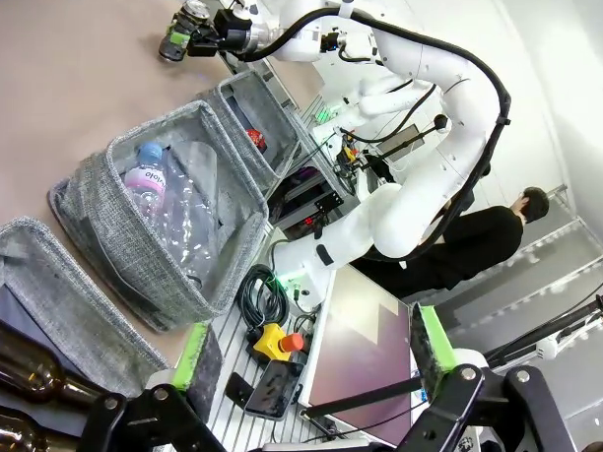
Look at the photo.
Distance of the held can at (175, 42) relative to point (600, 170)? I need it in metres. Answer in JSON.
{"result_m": 3.55}

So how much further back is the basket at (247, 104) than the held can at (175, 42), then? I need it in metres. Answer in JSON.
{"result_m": 0.26}

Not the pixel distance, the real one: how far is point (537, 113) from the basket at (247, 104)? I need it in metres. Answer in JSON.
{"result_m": 3.51}

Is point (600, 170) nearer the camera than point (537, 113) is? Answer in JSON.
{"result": true}

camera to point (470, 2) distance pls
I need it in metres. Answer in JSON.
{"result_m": 2.64}

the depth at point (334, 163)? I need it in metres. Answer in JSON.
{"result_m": 1.98}

